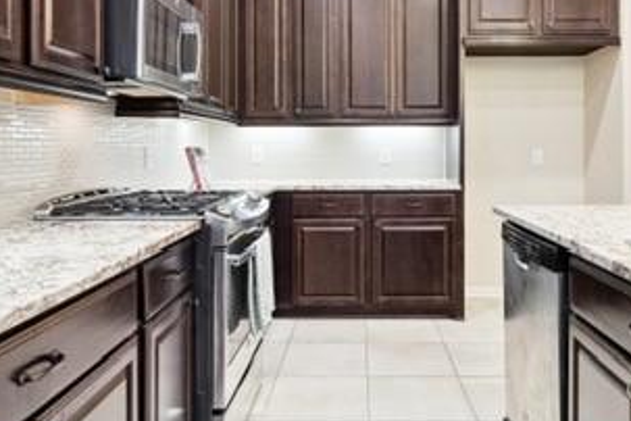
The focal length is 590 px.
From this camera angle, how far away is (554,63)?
4.35 m

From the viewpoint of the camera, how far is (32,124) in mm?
2323

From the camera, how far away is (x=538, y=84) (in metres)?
4.38

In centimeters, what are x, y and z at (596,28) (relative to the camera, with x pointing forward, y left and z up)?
(384, -194, 126)

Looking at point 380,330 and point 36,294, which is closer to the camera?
point 36,294

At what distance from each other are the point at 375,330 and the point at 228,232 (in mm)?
1938

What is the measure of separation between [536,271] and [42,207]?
1837mm

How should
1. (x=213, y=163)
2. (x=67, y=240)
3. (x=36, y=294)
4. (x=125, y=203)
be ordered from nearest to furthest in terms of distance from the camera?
(x=36, y=294), (x=67, y=240), (x=125, y=203), (x=213, y=163)

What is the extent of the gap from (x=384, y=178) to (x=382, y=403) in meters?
2.10

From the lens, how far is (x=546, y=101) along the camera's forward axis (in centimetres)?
439

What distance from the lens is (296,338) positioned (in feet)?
12.4

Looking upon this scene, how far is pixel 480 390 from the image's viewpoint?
295 centimetres

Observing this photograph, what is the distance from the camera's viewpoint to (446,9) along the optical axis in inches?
162

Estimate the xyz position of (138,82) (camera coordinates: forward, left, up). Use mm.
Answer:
(2152, 631, 467)

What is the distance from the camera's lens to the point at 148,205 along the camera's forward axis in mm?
2538

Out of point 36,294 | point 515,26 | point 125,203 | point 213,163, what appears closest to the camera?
point 36,294

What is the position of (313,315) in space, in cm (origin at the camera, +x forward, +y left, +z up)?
(417, 0, -71)

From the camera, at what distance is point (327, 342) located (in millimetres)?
3702

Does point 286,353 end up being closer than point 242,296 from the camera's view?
No

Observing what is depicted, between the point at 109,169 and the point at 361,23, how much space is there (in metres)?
2.13

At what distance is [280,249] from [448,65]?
5.79 ft

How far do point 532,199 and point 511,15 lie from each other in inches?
55.8
